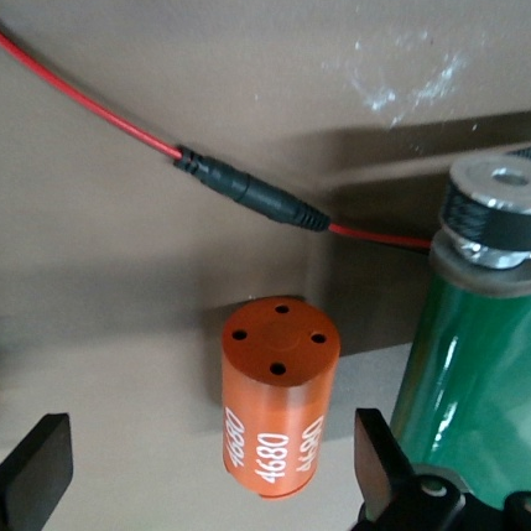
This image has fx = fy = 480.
If you measured the orange cylinder at (280,339) with a tape, what would you get along its longest side? Tell me briefly.
Looks like 0.09 metres.
What's the actual width across the orange cylinder at (280,339)? Tell me briefly.
I'd estimate 0.04 metres.
